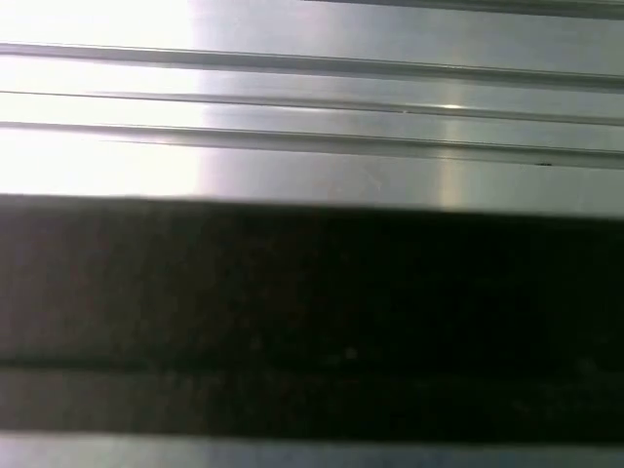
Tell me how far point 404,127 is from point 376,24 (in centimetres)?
5.4

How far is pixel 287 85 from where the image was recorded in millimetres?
195

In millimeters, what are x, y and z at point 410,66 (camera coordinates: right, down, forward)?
(51, -87, 195)

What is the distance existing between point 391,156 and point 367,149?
13 mm

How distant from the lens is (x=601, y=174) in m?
0.204

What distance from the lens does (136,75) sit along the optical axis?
7.61 inches

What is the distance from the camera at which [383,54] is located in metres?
0.195

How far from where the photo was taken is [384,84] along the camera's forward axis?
0.195 m

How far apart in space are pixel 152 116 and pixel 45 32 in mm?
69

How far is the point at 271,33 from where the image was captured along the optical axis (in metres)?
0.194

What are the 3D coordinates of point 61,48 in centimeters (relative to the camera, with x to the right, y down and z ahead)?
(-12.5, -9.6, 19.3)

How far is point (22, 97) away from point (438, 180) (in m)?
0.216

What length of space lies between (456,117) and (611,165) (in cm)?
8.9

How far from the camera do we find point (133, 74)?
19.3 centimetres

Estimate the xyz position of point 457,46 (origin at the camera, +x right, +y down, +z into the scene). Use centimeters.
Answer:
(7.5, -9.7, 19.5)

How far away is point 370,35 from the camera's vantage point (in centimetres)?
19.5

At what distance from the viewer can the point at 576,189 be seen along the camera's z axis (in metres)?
0.204
